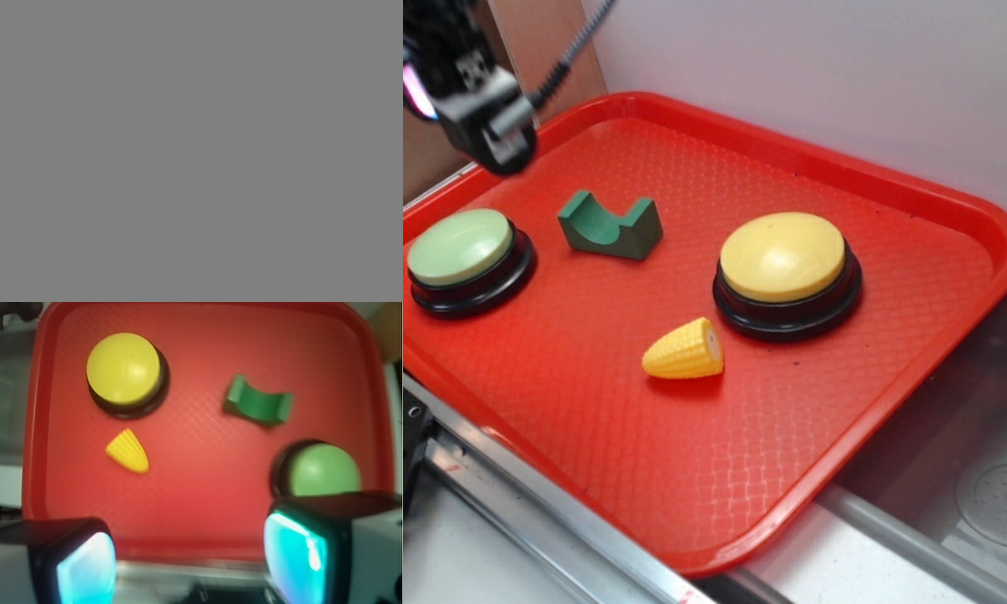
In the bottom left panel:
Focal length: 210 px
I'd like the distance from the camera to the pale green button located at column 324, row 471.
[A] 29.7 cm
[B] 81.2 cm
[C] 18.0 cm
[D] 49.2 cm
[C]
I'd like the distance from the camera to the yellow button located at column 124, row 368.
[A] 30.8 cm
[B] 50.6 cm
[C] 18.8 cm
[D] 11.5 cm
[C]
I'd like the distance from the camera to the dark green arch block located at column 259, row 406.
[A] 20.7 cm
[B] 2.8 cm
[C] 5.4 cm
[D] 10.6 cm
[A]
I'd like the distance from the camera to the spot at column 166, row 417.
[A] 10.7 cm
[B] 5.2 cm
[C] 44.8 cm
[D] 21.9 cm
[D]
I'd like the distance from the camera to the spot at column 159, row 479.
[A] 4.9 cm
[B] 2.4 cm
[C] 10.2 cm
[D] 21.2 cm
[D]
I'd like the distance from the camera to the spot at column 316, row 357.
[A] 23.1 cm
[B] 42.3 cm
[A]
